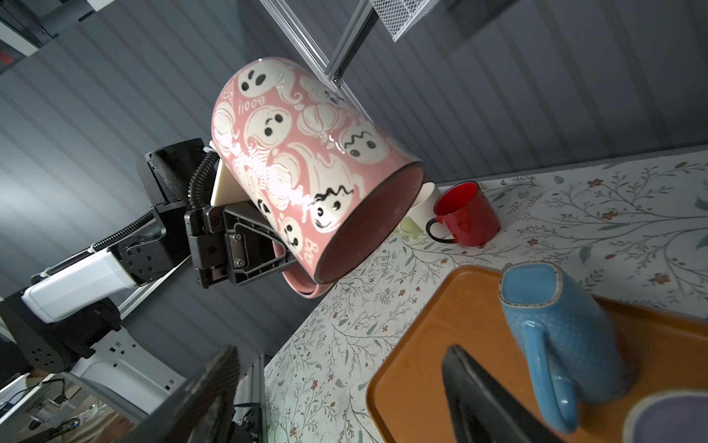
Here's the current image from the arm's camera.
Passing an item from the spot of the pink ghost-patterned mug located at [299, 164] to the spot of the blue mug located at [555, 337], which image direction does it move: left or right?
right

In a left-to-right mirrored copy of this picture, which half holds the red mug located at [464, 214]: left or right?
left

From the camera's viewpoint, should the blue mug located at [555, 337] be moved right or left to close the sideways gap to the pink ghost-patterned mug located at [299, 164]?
left

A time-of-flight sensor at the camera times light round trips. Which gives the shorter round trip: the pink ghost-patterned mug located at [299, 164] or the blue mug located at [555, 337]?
the pink ghost-patterned mug

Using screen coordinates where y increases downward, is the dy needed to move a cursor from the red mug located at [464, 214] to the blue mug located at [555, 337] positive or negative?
positive

